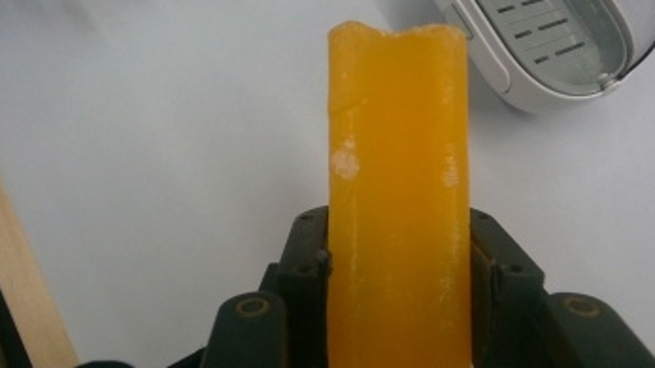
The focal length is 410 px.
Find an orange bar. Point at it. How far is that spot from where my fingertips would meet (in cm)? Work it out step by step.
Where the fingertips would meet: at (388, 240), depth ≈ 11.2 cm
Orange bar: at (401, 236), depth ≈ 8.2 cm
Forward = object depth - fingertip depth = 8.2 - 11.2 = -3.0 cm
Right of the fingertips ≈ 0.0 cm
Down from the fingertips ≈ -0.3 cm
Straight-line distance = √(forward² + right² + down²) = √((-3.0)² + 0.0² + (-0.3)²) = 3.0 cm
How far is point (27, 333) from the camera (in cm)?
21.6
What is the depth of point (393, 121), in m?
0.083
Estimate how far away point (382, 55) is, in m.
0.084
